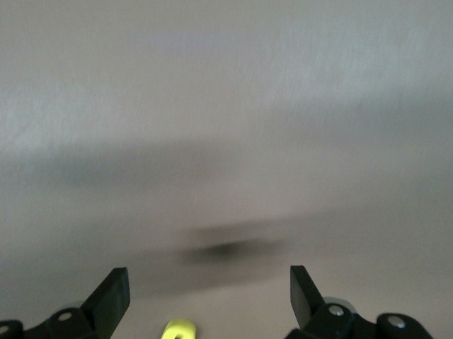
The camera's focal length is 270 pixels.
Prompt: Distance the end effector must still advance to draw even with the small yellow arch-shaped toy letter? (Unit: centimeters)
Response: 3.2 cm

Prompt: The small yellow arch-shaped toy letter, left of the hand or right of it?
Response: left

